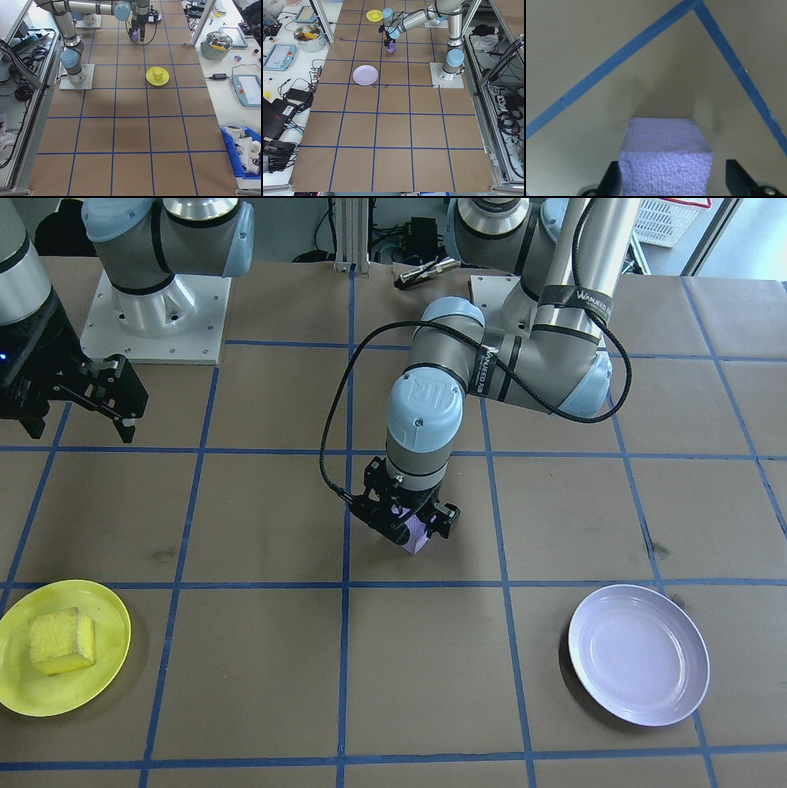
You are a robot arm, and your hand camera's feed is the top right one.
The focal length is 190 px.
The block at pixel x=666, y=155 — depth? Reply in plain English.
Relative to the camera, the block at pixel x=666, y=155 sits at a depth of 11.8 centimeters.
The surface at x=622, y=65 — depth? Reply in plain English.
Relative to the camera, the surface at x=622, y=65 sits at a depth of 16.3 centimeters.
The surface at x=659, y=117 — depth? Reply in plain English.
Relative to the camera, the surface at x=659, y=117 sits at a depth of 17.6 centimeters.
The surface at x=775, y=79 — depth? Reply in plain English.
Relative to the camera, the surface at x=775, y=79 sits at a depth of 17.3 centimeters.
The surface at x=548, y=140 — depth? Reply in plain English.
Relative to the camera, the surface at x=548, y=140 sits at a depth of 17.6 centimeters.
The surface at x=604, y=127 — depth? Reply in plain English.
Relative to the camera, the surface at x=604, y=127 sits at a depth of 17.6 centimeters.
